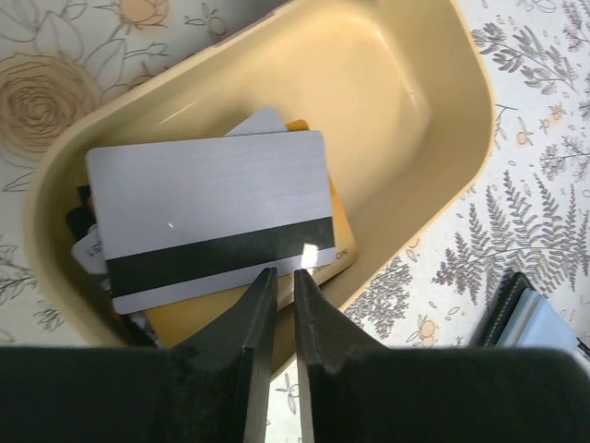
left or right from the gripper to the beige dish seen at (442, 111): right
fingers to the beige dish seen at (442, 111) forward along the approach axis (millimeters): 90
